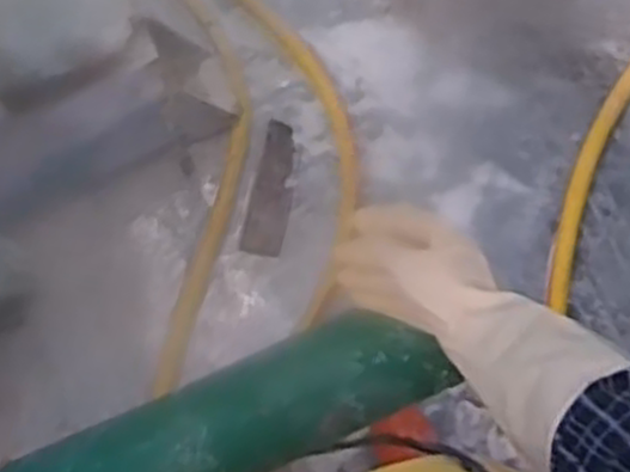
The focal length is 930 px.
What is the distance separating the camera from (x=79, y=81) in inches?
42.65

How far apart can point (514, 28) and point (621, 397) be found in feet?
3.067

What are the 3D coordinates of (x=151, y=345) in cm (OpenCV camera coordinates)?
(-24.2, 16.1, 136.3)

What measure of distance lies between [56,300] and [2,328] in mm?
87

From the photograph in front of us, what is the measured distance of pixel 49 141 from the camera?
3.707 feet

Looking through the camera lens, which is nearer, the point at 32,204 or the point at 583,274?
the point at 32,204

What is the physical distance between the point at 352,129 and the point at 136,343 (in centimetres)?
45.0

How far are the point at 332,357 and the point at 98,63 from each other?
564 mm

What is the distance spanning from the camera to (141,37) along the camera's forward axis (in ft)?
3.573

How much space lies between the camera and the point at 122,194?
1.358m

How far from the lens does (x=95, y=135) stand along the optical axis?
45.56 inches

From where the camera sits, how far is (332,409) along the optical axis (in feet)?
2.289

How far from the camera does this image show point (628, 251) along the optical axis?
51.80 inches

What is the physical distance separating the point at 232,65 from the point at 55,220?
0.347 metres

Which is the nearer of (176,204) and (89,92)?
(89,92)

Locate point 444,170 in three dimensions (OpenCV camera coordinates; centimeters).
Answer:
(18.8, -9.8, 137.2)

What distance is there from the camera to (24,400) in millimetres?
1350

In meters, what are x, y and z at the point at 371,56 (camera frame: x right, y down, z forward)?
(0.084, -0.273, 1.405)

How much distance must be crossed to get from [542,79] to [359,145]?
0.282 metres

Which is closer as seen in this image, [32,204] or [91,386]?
[32,204]

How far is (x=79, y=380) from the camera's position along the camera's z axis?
1359 millimetres
